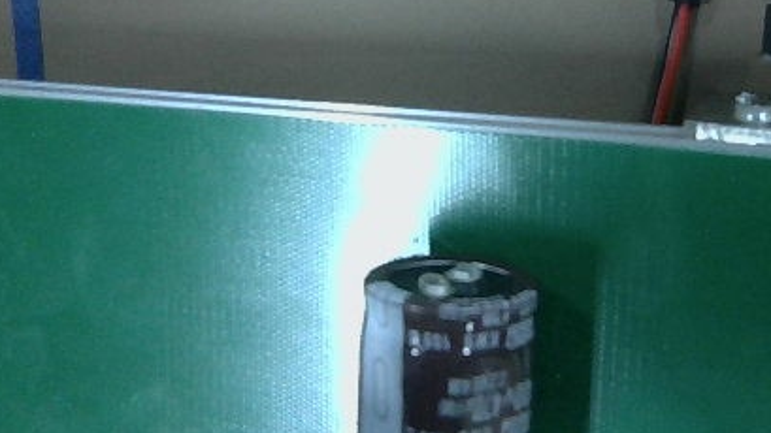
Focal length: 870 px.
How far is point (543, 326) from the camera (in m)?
0.163
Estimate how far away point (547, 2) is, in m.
0.225
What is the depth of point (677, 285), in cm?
15.5
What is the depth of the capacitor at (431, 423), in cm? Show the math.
Physical size ≈ 3.0 cm
Opposite edges: (358, 420), (528, 429)
Size in the image = √((528 - 358)² + (429 - 420)²) = 170 px
Distance from the camera = focal length × physical size / size in the image = 870 × 3.0 / 170 = 15.4 cm
